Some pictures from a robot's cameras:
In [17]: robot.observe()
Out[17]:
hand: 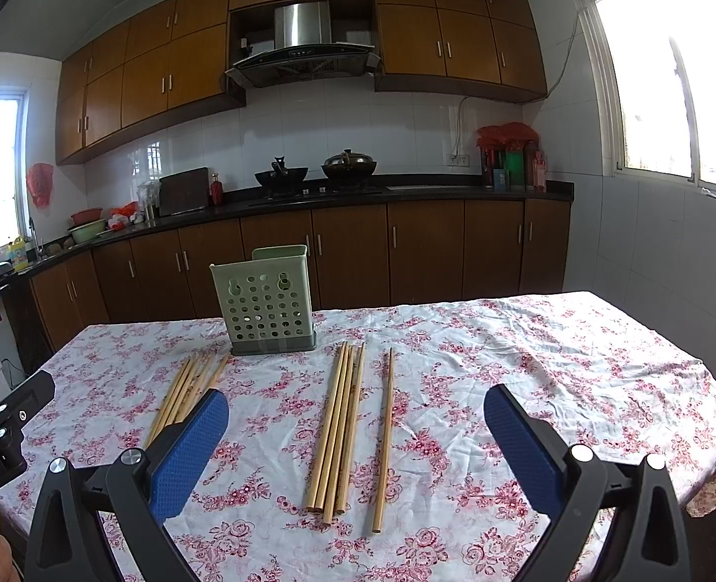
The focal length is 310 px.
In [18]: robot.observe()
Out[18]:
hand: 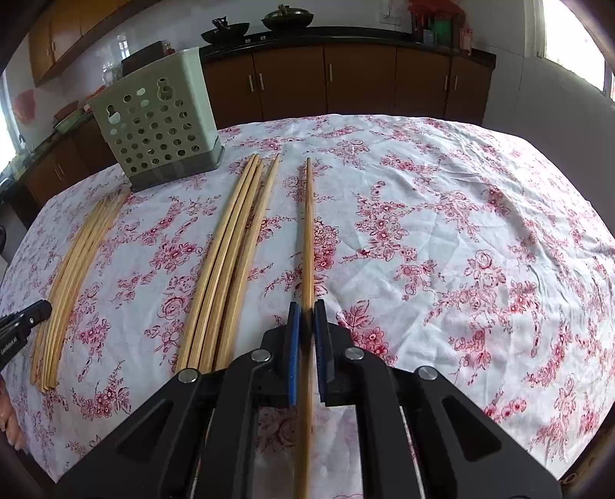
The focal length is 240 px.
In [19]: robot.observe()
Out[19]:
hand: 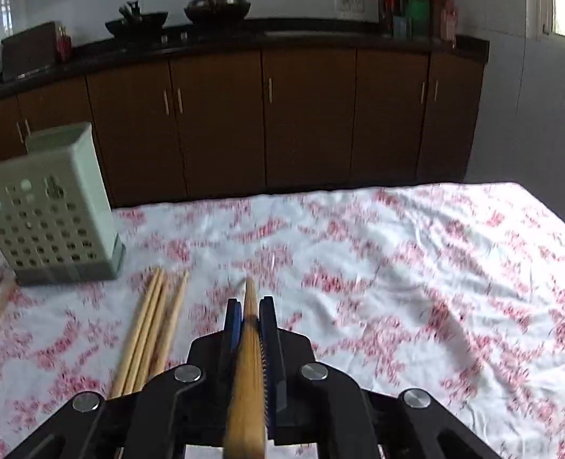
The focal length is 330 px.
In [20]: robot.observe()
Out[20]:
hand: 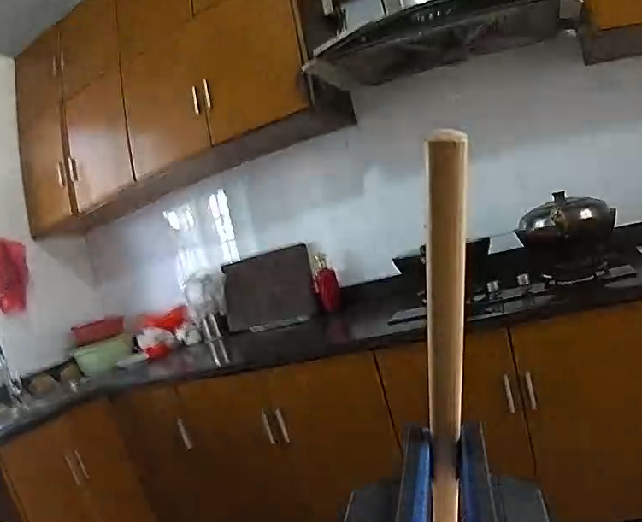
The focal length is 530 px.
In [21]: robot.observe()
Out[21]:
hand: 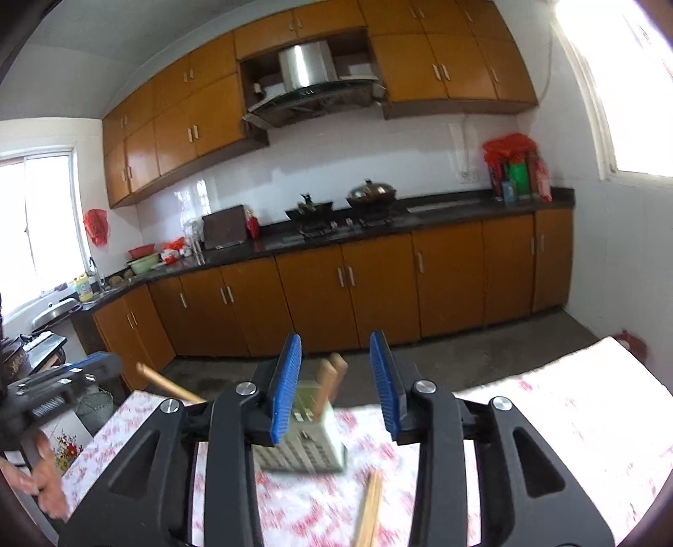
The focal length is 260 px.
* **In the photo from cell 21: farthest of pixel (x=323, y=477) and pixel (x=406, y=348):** pixel (x=406, y=348)
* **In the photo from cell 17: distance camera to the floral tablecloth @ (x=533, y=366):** 0.3 meters
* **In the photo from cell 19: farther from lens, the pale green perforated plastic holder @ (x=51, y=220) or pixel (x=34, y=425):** the pale green perforated plastic holder @ (x=51, y=220)
